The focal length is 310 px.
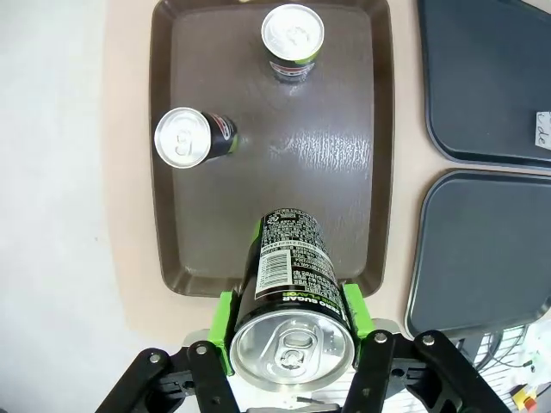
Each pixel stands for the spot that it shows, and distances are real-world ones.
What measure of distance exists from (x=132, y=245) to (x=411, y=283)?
0.396 m

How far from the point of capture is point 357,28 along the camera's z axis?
0.326 meters

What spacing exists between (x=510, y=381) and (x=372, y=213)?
0.797 m

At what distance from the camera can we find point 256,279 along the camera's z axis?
133mm

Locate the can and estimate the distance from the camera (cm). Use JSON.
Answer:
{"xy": [288, 257], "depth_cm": 14.2}

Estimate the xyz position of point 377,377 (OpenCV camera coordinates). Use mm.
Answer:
(31, 51, 82)

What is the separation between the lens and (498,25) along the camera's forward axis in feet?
1.003

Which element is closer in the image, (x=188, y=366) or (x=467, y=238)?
(x=188, y=366)

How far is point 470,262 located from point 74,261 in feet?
2.004

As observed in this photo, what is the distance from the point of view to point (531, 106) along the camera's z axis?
33.1 cm

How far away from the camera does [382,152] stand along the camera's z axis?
1.162 feet

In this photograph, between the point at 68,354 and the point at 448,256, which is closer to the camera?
the point at 448,256

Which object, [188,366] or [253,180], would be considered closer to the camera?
[188,366]

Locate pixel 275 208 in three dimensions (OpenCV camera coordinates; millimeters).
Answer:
(0, -3, 385)

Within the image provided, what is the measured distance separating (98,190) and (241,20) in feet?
0.977

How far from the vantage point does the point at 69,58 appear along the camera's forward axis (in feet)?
1.136

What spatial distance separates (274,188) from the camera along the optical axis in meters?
0.378

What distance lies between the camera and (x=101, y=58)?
0.346m
